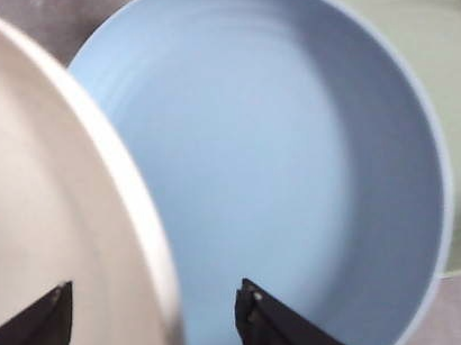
1. Is the green plate at (437, 6) found on the right side of the jaws from the camera's view?
Yes.
2. In this image, is the light blue plate at (283, 138) less than 30 cm from the tips of the fingers?
Yes.
3. The green plate at (437, 6) — how far ahead of the fingertips along the approach axis? Measure in cm. Reply in plain English.
21.7 cm ahead.
